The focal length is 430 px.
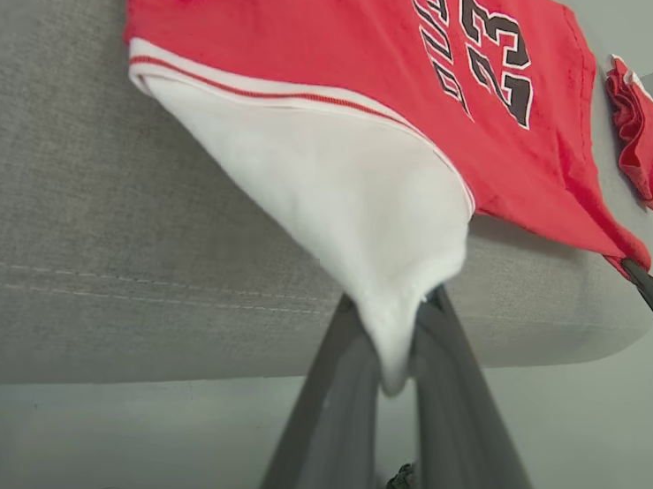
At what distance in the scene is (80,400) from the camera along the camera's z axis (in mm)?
430

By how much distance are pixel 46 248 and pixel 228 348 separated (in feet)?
0.282

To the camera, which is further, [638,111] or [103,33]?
[638,111]

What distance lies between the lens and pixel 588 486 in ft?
3.175

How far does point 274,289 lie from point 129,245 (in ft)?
0.208

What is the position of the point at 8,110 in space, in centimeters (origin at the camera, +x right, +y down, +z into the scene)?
(-9.9, -4.2, 14.1)

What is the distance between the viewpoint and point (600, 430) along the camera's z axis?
3.470 feet

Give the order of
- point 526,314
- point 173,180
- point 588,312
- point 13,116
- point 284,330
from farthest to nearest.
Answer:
point 588,312
point 526,314
point 284,330
point 173,180
point 13,116

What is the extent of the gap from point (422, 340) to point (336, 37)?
0.560ft

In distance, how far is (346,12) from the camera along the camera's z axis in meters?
0.207

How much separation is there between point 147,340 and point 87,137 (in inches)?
3.27

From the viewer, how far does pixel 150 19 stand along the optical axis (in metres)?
0.157

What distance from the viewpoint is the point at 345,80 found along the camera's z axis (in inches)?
7.71

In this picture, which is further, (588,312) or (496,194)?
(588,312)

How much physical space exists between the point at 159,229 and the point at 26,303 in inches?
1.90

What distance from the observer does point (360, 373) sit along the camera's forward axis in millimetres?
68

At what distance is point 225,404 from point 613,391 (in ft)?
3.785

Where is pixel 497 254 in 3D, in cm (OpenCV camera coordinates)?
(12.2, 0.8, 29.9)

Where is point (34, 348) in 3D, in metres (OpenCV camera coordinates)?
(-0.106, 0.038, 0.170)

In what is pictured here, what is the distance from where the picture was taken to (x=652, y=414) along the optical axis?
4.282 ft

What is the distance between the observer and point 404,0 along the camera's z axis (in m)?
0.241

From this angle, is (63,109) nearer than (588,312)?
Yes

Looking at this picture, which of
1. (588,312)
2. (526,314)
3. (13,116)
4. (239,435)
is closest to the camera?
(13,116)
